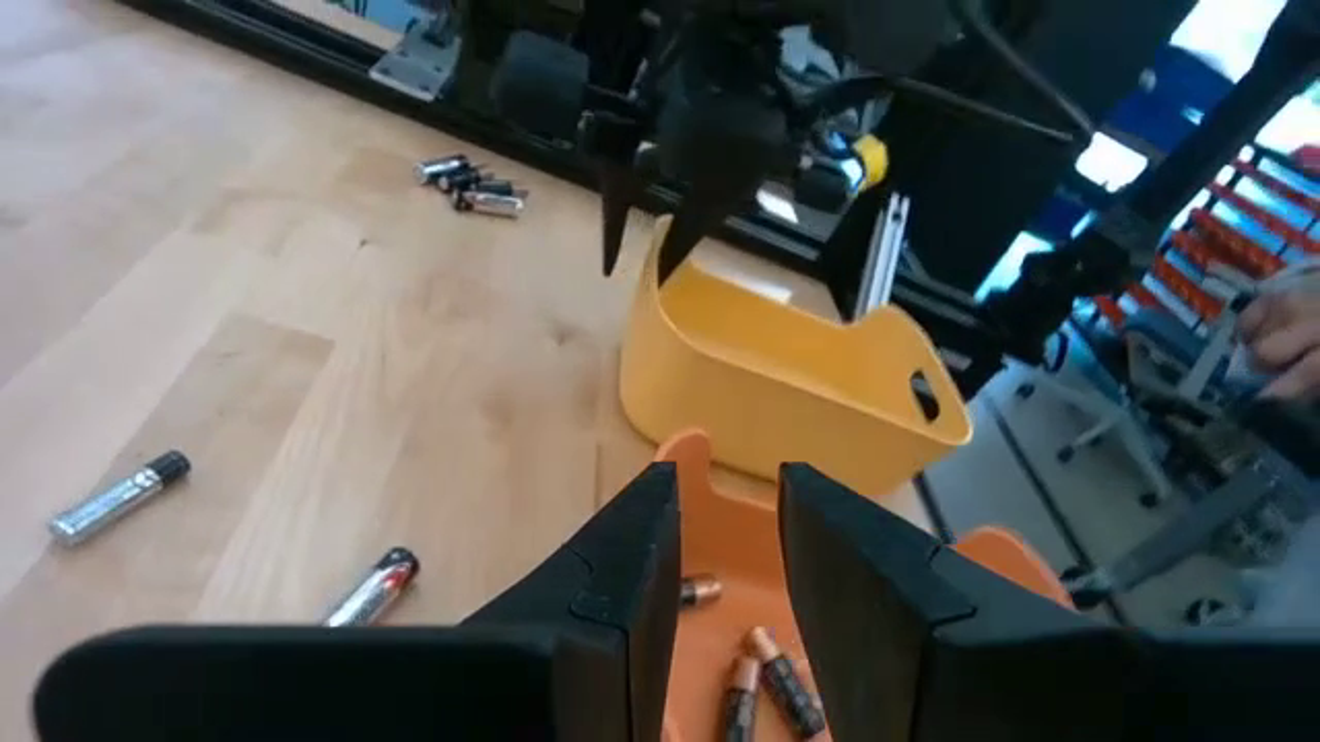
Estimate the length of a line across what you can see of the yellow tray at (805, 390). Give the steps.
Real size ≈ 19.4 cm
Opposite edges: (630, 319), (959, 444)
Apparent size = √((959 − 630)² + (444 − 319)²) = 352 px
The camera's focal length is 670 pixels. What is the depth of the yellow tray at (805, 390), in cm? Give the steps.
Distance from the camera = focal length × real size / apparent size = 670 × 19.4 / 352 = 36.9 cm
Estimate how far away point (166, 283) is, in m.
0.31
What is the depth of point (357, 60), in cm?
54.3
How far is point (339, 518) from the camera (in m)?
0.27
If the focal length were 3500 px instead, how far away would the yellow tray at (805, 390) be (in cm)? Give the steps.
Distance from the camera = focal length × real size / apparent size = 3500 × 19.4 / 352 = 192.9 cm
